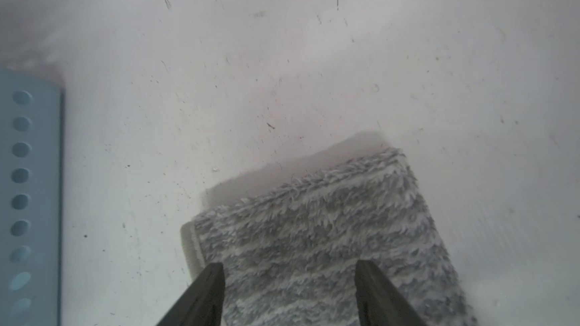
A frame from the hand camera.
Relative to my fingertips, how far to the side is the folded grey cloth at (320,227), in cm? 2.5cm to the right, roughly.
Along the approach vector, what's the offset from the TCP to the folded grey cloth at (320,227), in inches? 0.9in forward.
